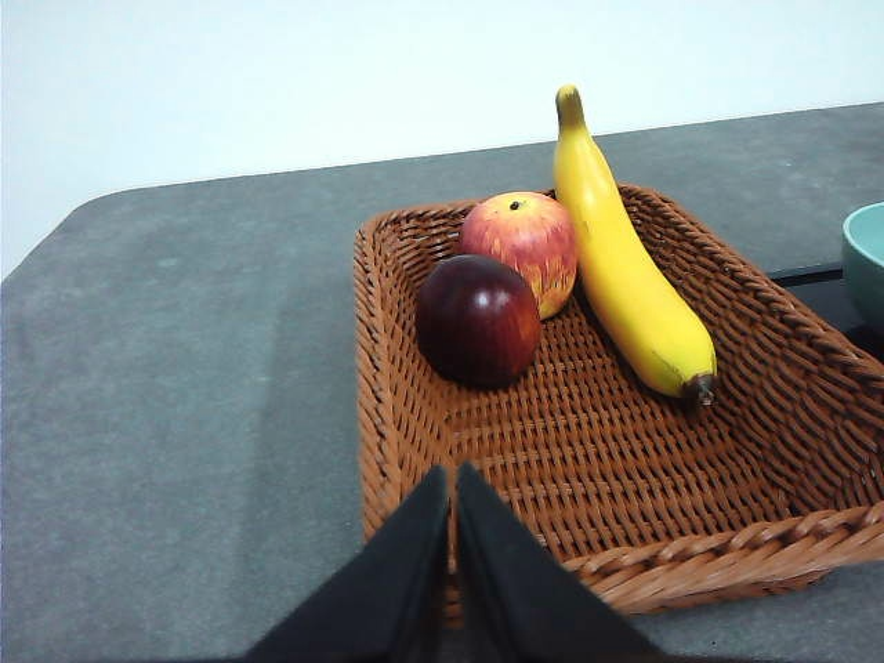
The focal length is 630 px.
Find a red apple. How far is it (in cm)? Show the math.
Pixel: (522, 246)
Edges: (483, 202), (574, 281)
Apparent span = √((574 − 483)² + (281 − 202)²) = 121 px
Physical span ≈ 6.9 cm
Depth = focal length × physical span / apparent span = 630 × 6.9 / 121 = 35.9 cm
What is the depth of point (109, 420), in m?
0.34
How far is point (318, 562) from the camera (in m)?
0.25
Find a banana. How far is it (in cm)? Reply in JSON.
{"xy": [629, 276], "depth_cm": 32.9}
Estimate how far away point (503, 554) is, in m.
0.09
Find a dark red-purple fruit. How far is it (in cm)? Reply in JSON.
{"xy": [478, 318], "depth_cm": 29.7}
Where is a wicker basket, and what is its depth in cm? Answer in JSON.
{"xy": [774, 415], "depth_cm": 26.8}
